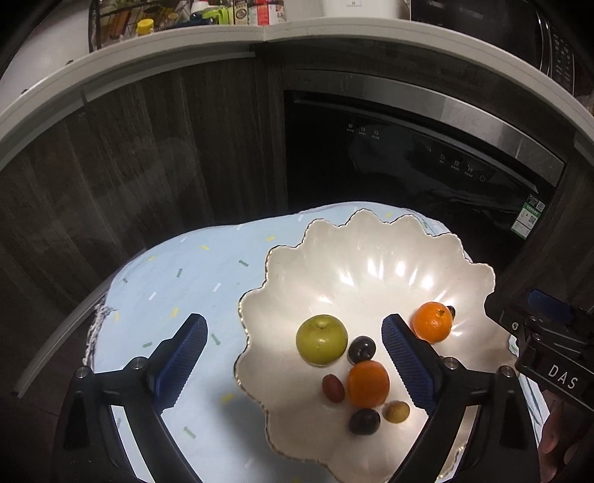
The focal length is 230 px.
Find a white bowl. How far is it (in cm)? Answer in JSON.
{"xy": [364, 270], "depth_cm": 26.5}
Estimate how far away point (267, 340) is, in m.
0.20
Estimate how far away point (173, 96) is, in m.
0.29
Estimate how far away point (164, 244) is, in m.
0.33
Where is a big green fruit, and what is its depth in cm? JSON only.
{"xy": [322, 337], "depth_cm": 18.3}
